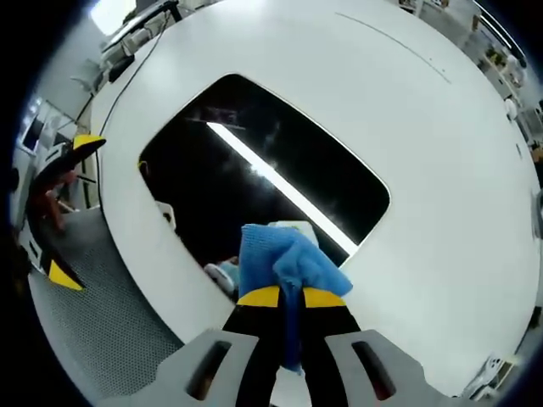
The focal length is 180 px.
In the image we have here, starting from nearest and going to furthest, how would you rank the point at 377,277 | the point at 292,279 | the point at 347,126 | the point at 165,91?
the point at 292,279 < the point at 377,277 < the point at 347,126 < the point at 165,91

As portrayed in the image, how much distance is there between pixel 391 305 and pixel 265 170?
0.552 ft

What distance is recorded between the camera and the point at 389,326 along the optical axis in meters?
0.12

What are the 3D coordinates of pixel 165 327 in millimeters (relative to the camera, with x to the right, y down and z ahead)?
(-130, 132, 132)

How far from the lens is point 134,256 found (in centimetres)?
14.5

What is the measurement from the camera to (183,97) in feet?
0.56

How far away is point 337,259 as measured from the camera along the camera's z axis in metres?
0.13

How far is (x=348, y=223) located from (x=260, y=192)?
0.07 meters

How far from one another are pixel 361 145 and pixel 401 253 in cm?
10.7

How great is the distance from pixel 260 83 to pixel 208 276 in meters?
0.20

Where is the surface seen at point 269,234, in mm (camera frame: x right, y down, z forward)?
(-9, 17, 118)

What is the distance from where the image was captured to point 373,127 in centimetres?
15.2

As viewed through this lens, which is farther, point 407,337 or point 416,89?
point 416,89

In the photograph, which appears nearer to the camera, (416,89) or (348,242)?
(348,242)

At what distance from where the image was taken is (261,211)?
0.14 meters

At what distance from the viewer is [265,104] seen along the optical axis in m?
0.15

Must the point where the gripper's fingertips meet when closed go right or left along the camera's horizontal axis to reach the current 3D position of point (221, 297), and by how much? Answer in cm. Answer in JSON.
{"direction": "left", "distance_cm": 6.4}

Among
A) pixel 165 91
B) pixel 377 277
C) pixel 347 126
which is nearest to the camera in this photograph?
pixel 377 277

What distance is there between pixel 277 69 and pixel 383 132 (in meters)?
0.14

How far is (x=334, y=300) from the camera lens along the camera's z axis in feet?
0.29

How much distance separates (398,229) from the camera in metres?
0.14

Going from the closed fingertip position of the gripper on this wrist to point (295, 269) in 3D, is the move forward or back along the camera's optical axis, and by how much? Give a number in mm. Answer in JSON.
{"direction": "back", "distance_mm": 20}

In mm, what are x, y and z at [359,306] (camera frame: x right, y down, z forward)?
(66, 85, 128)

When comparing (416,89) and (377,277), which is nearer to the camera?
(377,277)

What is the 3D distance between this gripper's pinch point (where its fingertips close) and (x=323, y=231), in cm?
4.3

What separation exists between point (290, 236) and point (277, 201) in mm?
35

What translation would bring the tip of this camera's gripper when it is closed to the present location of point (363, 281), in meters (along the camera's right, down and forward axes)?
(0.056, 0.007, 0.004)
